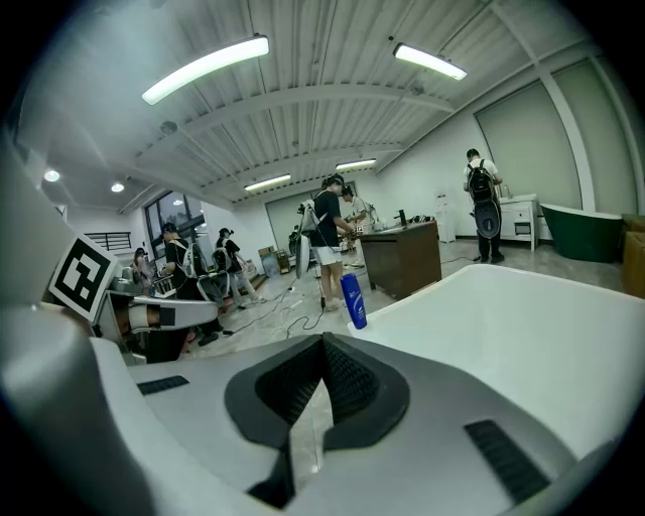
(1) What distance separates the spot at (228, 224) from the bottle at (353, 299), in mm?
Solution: 5423 mm
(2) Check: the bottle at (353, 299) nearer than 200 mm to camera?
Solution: no
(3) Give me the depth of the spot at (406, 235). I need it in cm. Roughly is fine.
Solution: 115 cm
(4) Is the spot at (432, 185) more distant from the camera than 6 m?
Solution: no
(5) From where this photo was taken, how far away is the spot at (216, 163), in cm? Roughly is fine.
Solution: 239 cm
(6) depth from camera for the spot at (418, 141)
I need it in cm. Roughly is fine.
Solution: 308 cm
